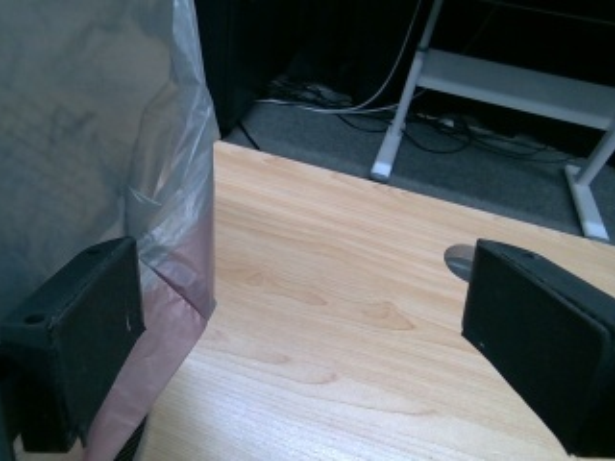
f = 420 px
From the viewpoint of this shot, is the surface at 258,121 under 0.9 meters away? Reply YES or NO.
NO
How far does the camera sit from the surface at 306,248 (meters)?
Looks like 0.366 meters.
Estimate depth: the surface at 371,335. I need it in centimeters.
Its depth is about 31.0 centimeters.
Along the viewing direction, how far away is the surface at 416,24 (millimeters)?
1722 millimeters or so.
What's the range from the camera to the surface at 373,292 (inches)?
About 13.4 inches from the camera.
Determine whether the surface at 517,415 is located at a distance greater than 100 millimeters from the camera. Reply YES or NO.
YES
